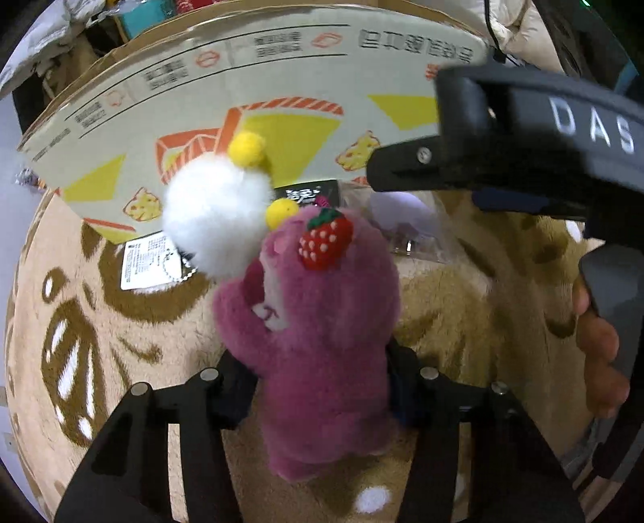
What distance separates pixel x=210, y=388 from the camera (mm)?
Pixel x=210, y=388 sits about 69 millimetres away.
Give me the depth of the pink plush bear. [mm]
Roughly 74 millimetres.
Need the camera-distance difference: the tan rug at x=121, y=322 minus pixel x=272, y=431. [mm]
Estimated 50 millimetres.
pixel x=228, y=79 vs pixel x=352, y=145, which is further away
Pixel x=352, y=145 sits farther back.
